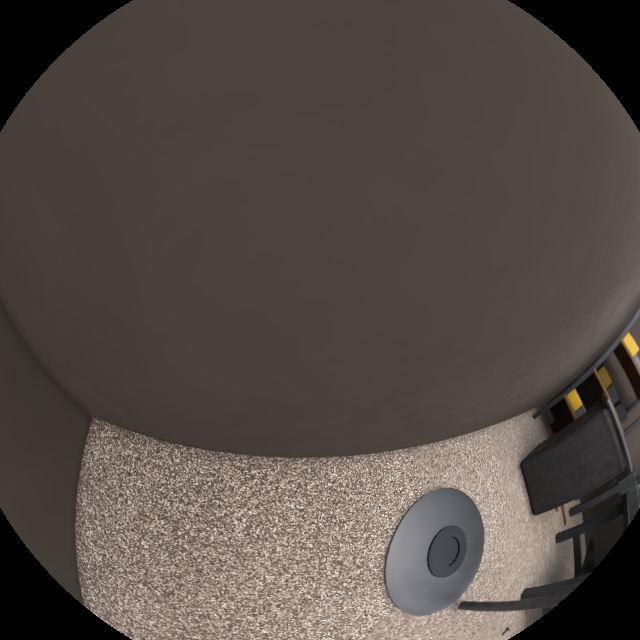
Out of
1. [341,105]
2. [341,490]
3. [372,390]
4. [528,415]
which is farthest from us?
[528,415]

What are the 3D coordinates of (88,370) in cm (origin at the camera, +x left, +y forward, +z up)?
(43.0, 24.7, -9.4)

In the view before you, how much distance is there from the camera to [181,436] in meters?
0.492

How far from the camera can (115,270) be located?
142 millimetres

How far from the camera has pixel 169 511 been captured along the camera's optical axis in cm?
39.3

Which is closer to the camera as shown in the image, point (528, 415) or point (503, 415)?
point (503, 415)

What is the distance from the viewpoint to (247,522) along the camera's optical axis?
47.7 centimetres

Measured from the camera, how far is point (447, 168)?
117 mm

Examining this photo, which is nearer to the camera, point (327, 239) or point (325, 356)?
point (327, 239)

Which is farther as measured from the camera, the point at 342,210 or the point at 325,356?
the point at 325,356

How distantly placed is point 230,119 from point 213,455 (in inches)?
32.70

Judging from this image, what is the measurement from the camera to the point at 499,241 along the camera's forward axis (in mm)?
162

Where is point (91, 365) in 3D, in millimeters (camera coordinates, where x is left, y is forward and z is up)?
(398, 237, -79)

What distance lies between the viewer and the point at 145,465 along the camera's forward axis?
459mm

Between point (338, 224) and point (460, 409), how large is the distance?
2.204ft

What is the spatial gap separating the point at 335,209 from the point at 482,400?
725mm

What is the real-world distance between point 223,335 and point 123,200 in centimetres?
16.1

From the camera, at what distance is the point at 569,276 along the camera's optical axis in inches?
7.94

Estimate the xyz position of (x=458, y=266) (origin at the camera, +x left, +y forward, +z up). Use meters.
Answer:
(-0.133, 0.182, 0.051)

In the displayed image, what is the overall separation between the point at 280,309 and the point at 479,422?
1.225 metres

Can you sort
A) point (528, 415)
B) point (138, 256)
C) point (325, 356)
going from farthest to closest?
point (528, 415), point (325, 356), point (138, 256)

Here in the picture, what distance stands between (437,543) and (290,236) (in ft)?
3.931

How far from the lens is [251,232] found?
14.5 cm
